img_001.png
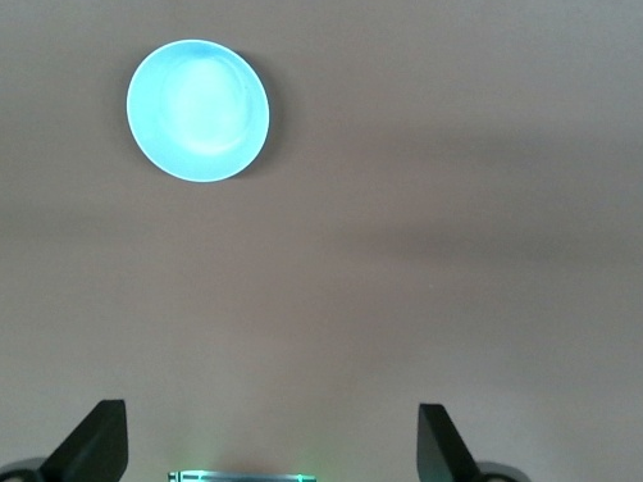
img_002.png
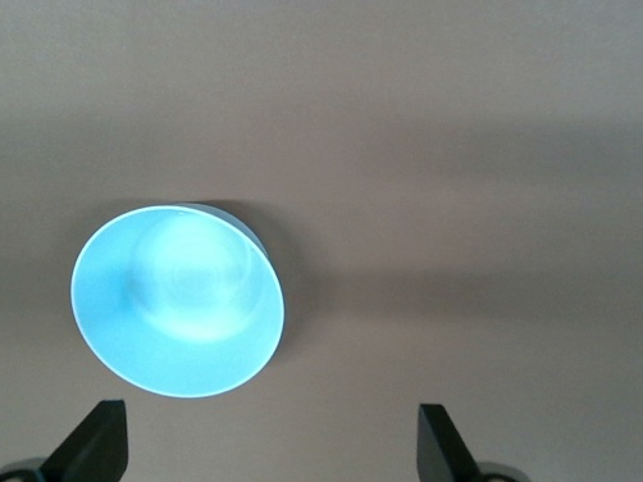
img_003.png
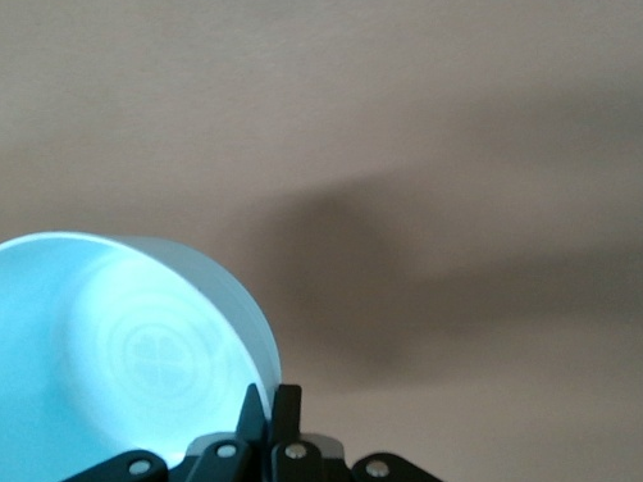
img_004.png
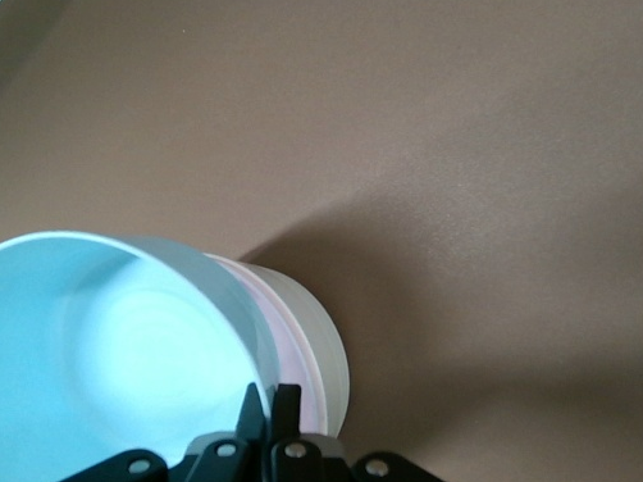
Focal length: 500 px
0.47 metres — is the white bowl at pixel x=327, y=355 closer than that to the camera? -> Yes.
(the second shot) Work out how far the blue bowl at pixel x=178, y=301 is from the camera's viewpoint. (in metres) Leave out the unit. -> 0.317
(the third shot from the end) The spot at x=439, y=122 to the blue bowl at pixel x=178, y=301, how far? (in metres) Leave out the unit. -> 0.194
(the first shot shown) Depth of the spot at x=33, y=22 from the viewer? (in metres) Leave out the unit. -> 0.418
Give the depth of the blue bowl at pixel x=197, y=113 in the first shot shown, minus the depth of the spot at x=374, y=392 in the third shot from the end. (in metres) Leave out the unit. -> 0.115
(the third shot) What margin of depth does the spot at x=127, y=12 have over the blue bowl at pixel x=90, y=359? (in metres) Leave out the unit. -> 0.069
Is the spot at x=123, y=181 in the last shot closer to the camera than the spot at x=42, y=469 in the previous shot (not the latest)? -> No.
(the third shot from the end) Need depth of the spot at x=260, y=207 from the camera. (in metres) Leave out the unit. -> 0.298
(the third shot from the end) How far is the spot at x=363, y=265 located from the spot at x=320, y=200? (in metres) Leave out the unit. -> 0.049
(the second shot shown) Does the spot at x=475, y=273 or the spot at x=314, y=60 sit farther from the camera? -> spot at x=475, y=273
